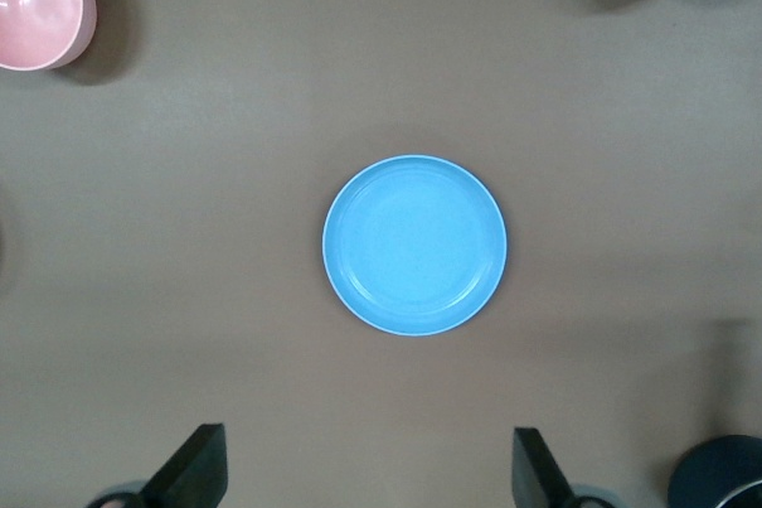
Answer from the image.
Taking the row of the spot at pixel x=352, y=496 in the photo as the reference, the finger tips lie above it.
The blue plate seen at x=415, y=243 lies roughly 38.5 centimetres from the fingertips.
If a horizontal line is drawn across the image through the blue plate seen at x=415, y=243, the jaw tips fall below it.
